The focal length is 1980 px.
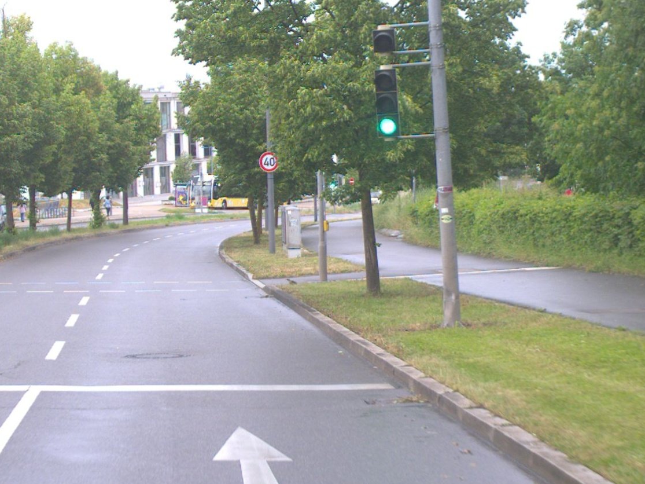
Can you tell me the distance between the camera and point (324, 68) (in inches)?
1149

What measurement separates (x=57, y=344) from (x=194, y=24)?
1088 cm

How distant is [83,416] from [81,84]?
61.1 m

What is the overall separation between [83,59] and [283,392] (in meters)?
62.4

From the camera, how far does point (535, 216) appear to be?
4541cm

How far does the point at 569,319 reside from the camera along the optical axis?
849 inches

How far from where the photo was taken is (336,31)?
2964 cm

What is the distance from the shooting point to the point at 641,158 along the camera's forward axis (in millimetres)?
40468

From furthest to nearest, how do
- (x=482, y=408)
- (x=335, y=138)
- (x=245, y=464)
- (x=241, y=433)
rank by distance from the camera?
(x=335, y=138), (x=482, y=408), (x=241, y=433), (x=245, y=464)

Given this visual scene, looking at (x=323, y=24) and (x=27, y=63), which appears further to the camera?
(x=27, y=63)

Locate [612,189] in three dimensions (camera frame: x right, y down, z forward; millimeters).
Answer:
(5731, -1023, 39474)

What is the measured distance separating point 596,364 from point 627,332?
2.62 meters

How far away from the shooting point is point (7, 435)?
41.8ft

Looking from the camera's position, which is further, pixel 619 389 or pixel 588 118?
pixel 588 118

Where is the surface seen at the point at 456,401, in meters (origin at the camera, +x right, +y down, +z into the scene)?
(1.02, 1.20, 15.13)

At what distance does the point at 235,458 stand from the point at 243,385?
15.8 feet

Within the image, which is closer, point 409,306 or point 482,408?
point 482,408

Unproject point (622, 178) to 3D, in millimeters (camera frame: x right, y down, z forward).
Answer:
(6677, -1404, 44491)

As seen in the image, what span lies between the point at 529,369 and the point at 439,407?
1.69 metres

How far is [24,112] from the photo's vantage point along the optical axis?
196ft

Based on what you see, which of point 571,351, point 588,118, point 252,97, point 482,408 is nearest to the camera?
point 482,408

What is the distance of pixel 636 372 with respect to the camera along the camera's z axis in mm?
15955

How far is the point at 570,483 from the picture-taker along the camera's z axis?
10.7m
